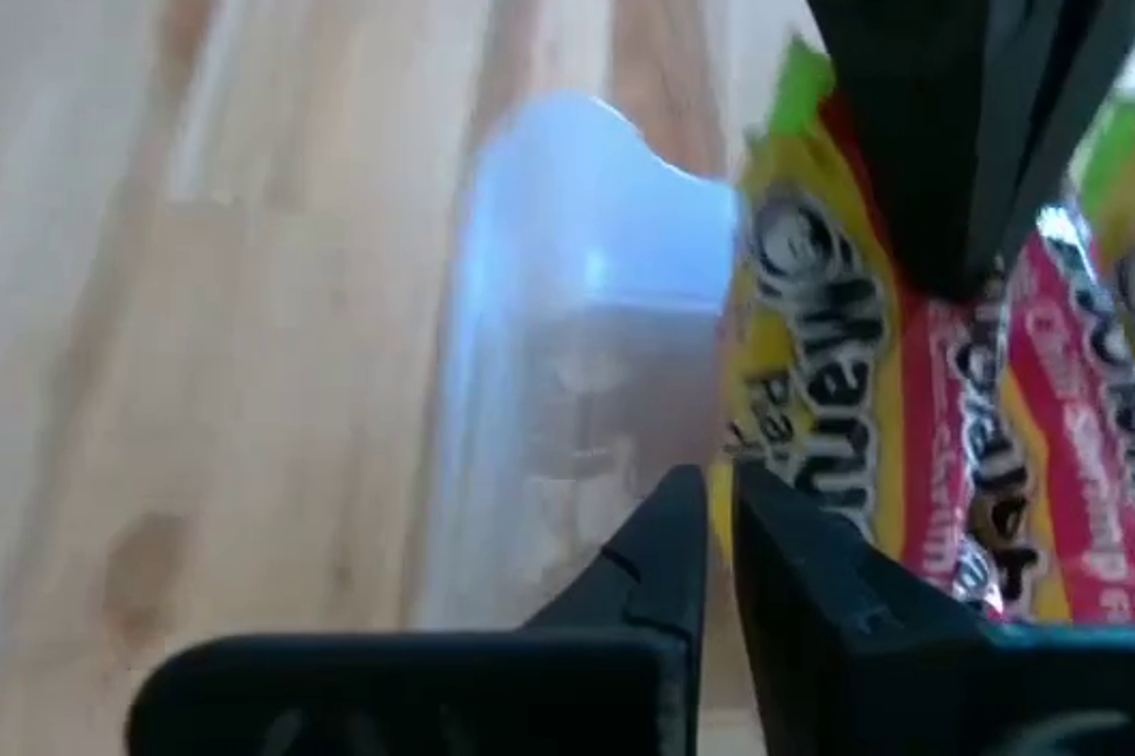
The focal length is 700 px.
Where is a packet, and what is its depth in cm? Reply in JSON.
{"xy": [861, 360], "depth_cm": 11.1}
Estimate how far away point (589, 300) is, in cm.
22.0
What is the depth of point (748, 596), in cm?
9.0
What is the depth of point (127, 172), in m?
0.213
